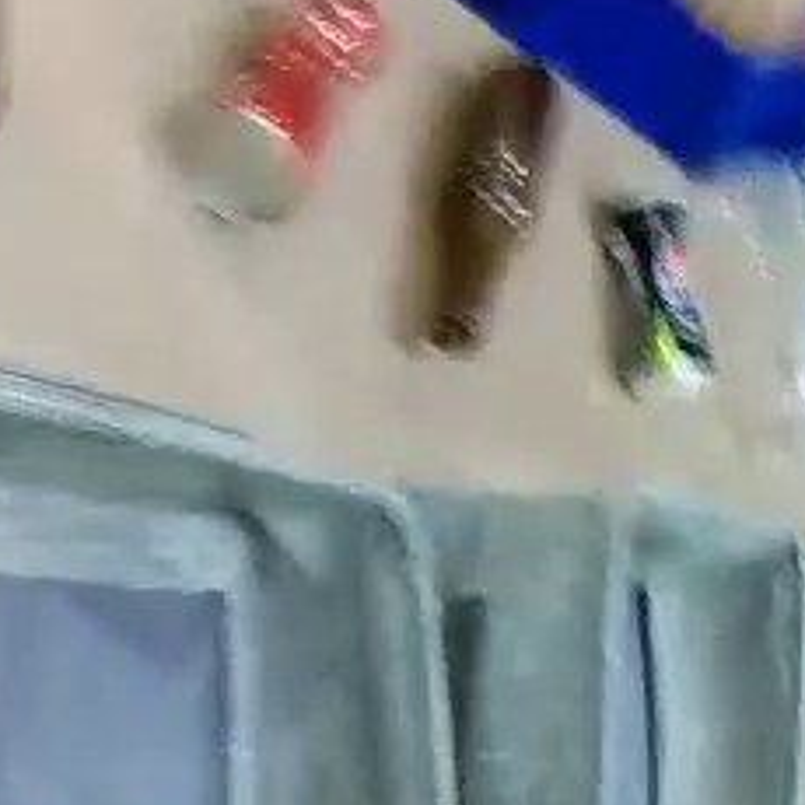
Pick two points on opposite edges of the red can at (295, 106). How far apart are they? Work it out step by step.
Physical size: about 4.4 cm
Opposite edges: (239, 74), (330, 127)
Apparent size = sqrt((330 - 239)^2 + (127 - 74)^2) = 105 px
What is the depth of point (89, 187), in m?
0.452
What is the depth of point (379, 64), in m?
0.632
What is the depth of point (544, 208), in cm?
75.5
